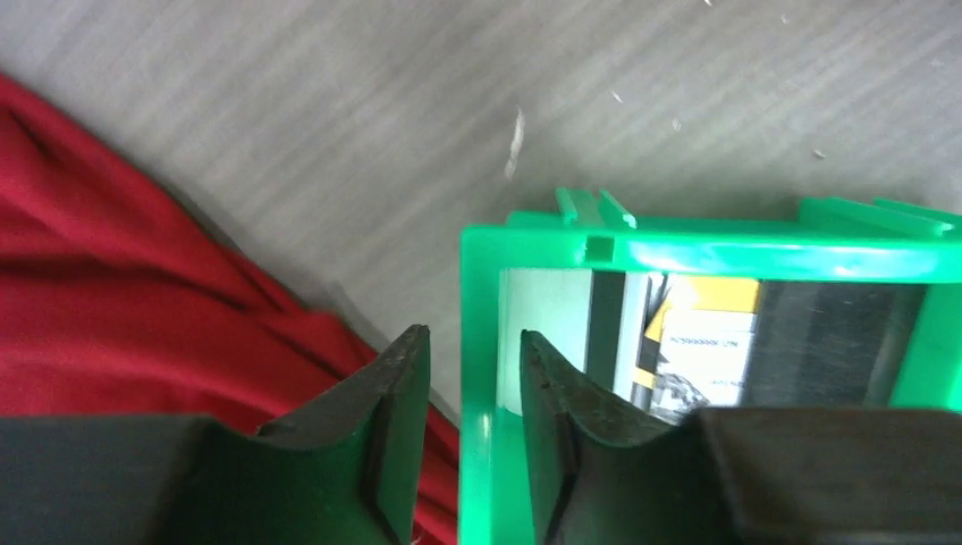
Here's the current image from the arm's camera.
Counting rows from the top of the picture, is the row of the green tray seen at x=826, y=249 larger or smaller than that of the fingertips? Smaller
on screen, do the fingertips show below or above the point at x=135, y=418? Above
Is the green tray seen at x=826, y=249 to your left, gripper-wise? No
